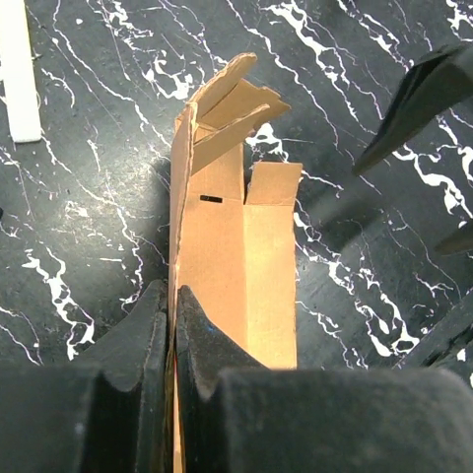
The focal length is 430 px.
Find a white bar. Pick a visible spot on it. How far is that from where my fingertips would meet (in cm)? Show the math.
Where the fingertips would meet: pixel (170, 291), depth: about 14.9 cm
White bar: pixel (18, 122), depth: about 33.4 cm
Ahead = object depth - fingertip depth = 33.4 - 14.9 = 18.5 cm
Right of the fingertips: about -12.3 cm
Down from the fingertips: about -11.0 cm
Straight-line distance = sqrt(ahead^2 + right^2 + down^2) = sqrt(18.5^2 + (-12.3)^2 + (-11.0)^2) = 24.8 cm
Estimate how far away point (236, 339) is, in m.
0.35
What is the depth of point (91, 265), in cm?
34.7
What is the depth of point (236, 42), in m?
0.38
